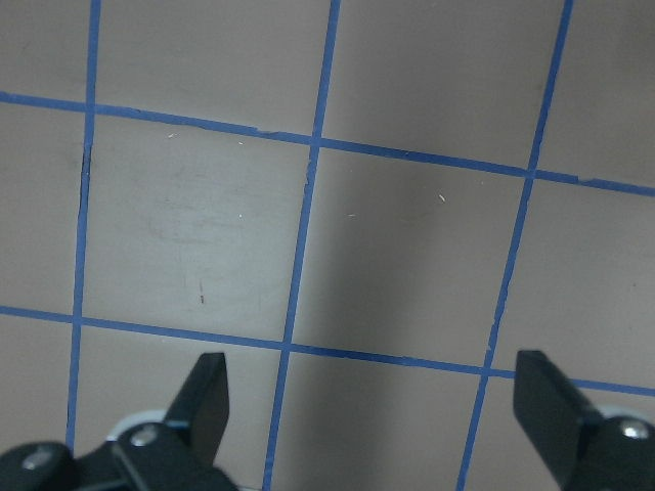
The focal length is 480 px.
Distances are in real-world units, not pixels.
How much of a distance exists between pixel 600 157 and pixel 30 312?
0.664 meters

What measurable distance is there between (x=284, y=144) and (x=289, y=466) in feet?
1.274

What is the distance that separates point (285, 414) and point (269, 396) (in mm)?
30

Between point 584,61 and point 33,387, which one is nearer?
point 584,61

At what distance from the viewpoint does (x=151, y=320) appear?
548 mm

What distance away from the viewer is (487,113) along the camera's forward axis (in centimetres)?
51.6

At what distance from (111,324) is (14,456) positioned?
1.638 feet

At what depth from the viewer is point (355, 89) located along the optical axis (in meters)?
0.508

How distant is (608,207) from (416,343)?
0.267m

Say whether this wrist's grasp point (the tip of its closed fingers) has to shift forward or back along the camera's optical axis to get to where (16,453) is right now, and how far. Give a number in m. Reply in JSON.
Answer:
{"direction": "back", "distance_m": 0.067}

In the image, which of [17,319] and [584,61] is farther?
[17,319]

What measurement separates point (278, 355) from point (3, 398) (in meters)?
0.328

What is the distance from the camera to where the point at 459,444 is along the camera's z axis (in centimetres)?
59.1

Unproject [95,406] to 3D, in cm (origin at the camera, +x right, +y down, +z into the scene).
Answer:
(-28.4, 19.3, 56.5)

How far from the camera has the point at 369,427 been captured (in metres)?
0.582

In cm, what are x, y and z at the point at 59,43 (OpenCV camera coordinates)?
(-28.4, -20.6, 49.0)

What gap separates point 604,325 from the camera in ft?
1.862

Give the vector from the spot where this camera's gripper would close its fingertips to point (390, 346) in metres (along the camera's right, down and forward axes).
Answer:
(0.053, 0.082, 0.404)

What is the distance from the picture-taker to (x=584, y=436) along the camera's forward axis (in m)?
0.105

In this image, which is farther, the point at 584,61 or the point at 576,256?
the point at 576,256

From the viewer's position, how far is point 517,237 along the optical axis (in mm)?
543

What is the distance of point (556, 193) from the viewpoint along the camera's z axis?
535 mm

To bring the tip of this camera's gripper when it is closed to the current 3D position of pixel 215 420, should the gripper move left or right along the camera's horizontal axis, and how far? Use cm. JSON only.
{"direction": "left", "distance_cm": 4.4}

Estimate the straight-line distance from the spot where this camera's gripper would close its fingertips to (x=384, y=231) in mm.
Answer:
384

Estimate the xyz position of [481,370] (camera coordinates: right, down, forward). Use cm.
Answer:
(17.4, 15.2, 57.3)
